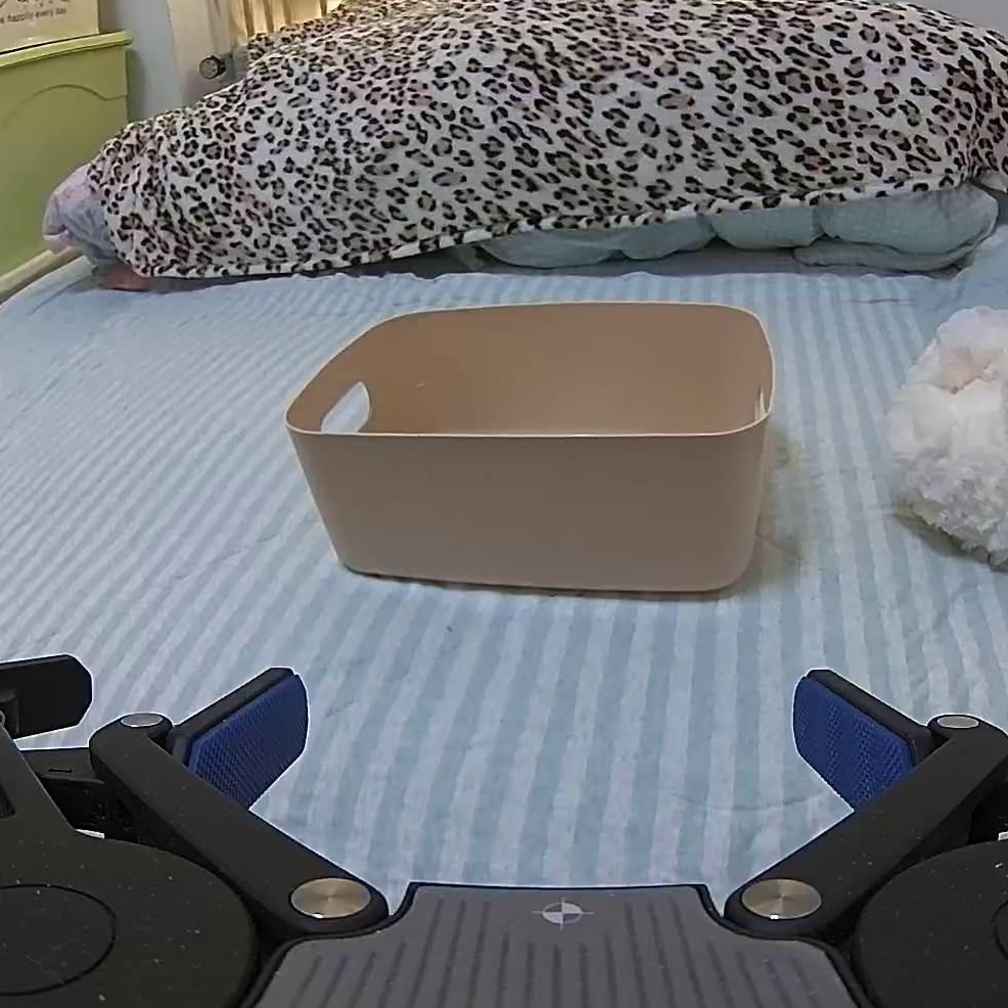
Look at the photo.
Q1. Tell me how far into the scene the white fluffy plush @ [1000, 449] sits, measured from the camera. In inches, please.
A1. 17 in

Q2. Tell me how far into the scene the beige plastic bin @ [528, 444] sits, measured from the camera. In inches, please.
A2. 15 in

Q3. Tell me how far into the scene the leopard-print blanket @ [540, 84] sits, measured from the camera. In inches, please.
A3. 32 in

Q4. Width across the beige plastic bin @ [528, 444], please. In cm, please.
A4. 26 cm

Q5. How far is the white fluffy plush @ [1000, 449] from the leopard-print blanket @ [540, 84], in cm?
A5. 68 cm

